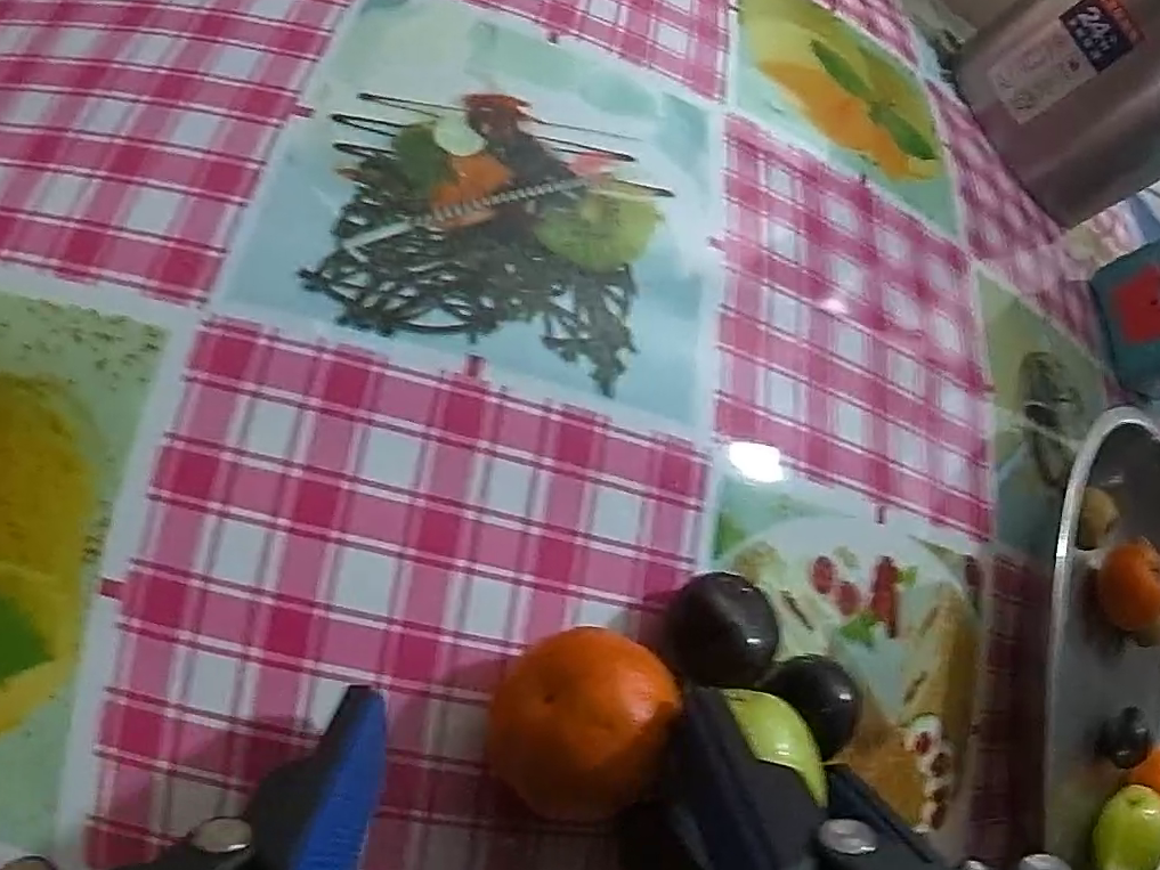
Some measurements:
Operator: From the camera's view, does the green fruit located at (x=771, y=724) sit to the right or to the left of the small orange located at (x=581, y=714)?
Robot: Right.
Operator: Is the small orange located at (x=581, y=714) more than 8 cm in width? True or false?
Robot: False.
